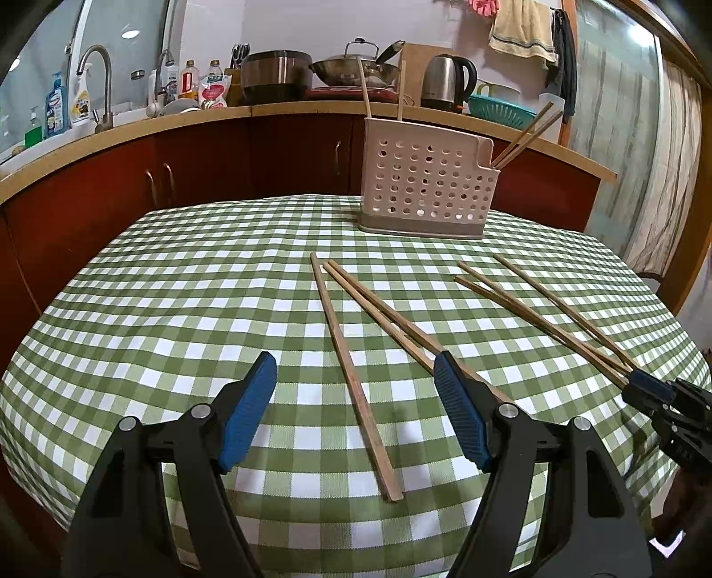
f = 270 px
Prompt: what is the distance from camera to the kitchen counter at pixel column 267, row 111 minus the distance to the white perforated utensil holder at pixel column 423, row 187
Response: Depth-wise, the kitchen counter at pixel column 267, row 111 exceeds the white perforated utensil holder at pixel column 423, row 187 by 14.7 inches.

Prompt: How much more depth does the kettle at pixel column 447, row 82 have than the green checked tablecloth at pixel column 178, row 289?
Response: Compared with the green checked tablecloth at pixel column 178, row 289, the kettle at pixel column 447, row 82 is farther from the lens by 17.0 inches.

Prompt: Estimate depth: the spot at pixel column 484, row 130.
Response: The photo places the spot at pixel column 484, row 130 at a depth of 21.4 inches.

